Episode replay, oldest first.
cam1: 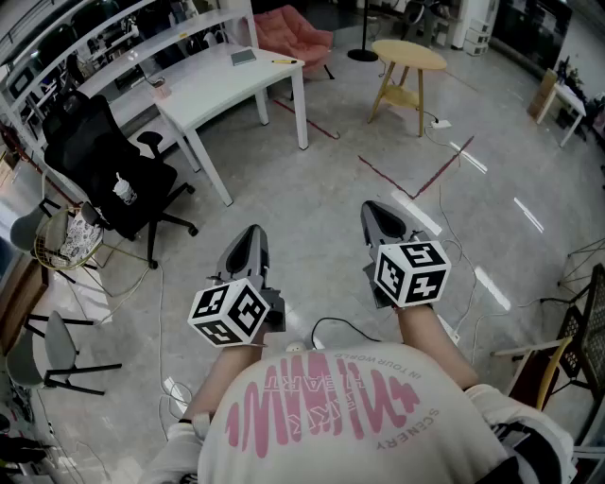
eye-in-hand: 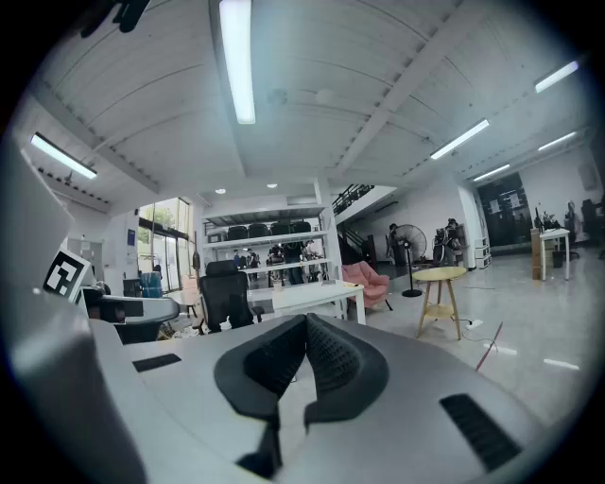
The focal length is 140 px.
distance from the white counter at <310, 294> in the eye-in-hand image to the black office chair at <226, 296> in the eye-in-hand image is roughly 0.97 m
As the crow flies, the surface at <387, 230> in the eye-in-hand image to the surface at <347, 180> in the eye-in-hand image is 3.73 m.
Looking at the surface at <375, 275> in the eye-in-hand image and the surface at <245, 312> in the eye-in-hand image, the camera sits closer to the surface at <245, 312> in the eye-in-hand image.
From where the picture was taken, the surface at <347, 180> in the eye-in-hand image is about 3.26 m away.
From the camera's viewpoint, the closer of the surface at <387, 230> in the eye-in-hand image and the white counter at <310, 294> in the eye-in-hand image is the white counter at <310, 294> in the eye-in-hand image.
